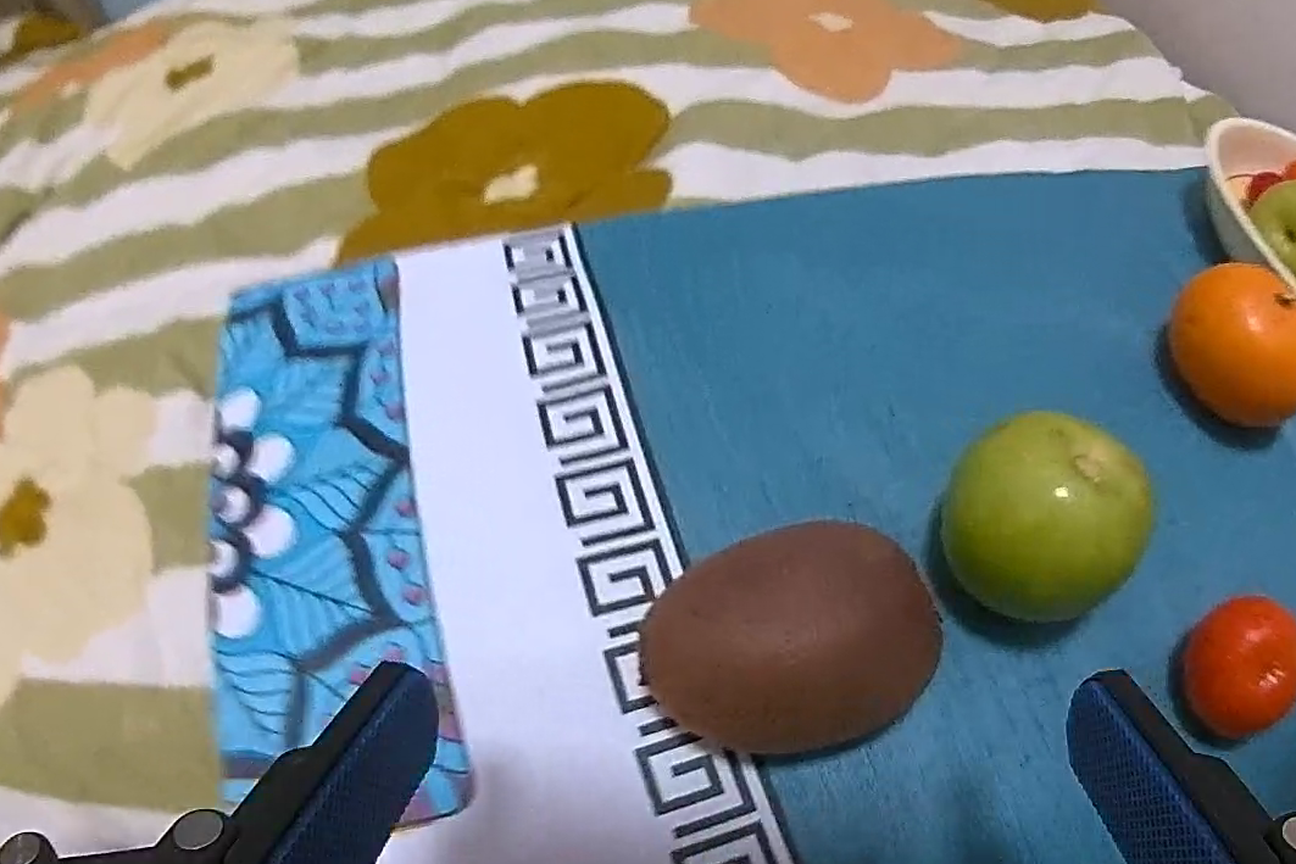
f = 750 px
The brown kiwi less wide than 0.2m? (yes/no)

Yes.

So how far away from us is the large orange in this picture?

Close to 0.204m.

Not the pixel distance, the real one: how far is the brown kiwi at (790, 636) from the large orange at (1245, 343)?

Close to 0.179m.

Distance of the small tangerine at (1245, 663) relative to the flowered striped quilt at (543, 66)?

That's roughly 0.682m.

What is the depth value of the green apple?

Around 0.154m.

